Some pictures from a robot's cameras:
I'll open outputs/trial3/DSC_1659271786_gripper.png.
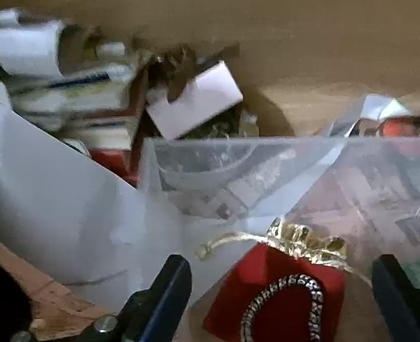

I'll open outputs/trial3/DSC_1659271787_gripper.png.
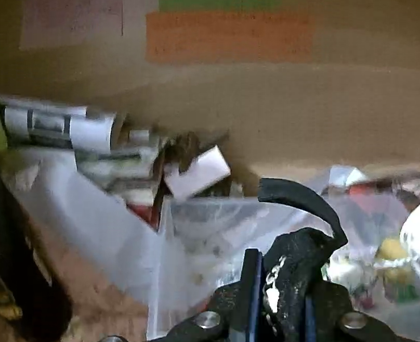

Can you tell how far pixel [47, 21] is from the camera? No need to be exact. around 335 millimeters
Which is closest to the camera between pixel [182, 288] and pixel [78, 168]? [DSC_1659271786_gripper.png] pixel [182, 288]
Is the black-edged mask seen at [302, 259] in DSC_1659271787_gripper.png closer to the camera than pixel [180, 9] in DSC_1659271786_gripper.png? yes
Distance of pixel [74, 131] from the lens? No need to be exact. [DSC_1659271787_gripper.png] around 272 millimeters
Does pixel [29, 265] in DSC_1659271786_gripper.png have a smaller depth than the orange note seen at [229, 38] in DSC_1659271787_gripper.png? yes
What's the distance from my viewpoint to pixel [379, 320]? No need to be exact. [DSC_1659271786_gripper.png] around 175 millimeters
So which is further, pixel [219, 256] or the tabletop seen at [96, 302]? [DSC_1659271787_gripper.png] pixel [219, 256]
